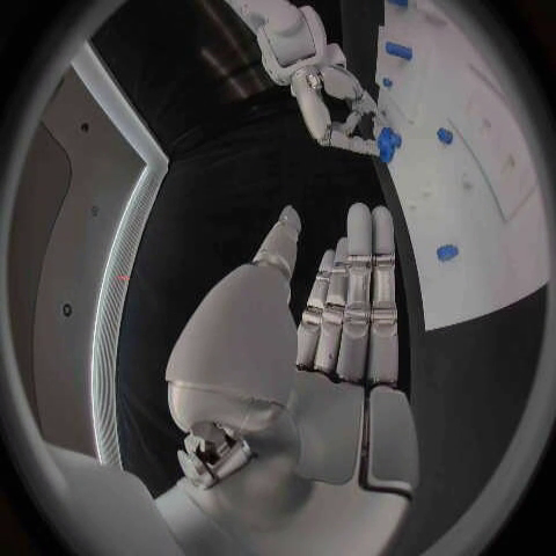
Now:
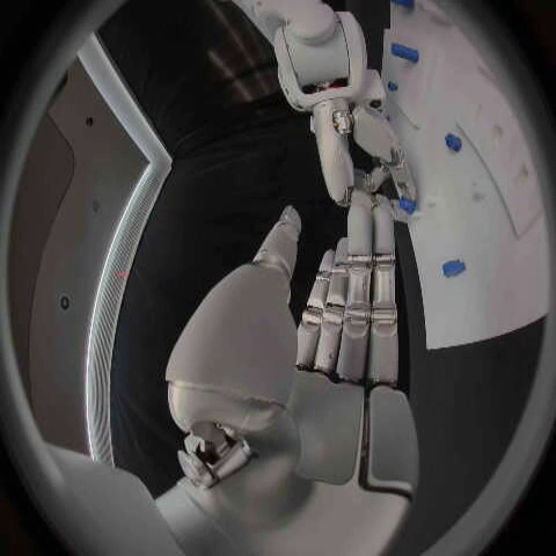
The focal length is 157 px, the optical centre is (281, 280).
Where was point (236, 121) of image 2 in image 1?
[232, 118]
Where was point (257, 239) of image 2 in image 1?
[257, 234]
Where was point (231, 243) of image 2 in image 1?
[231, 240]
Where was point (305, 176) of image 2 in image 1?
[302, 171]
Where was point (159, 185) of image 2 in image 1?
[156, 187]
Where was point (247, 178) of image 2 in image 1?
[245, 176]
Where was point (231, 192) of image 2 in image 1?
[229, 190]
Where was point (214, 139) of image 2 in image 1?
[211, 138]
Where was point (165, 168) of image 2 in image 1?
[162, 169]
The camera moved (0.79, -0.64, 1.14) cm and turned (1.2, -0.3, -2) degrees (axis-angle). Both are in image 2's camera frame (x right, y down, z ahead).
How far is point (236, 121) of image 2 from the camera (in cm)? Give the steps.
Match in image 1: (232, 118)
Lens distortion: too large to triangulate
Estimated depth ≈ 104.7 cm
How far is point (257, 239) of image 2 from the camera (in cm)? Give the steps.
Match in image 1: (257, 234)
Lens distortion: too large to triangulate
Estimated depth ≈ 73.6 cm
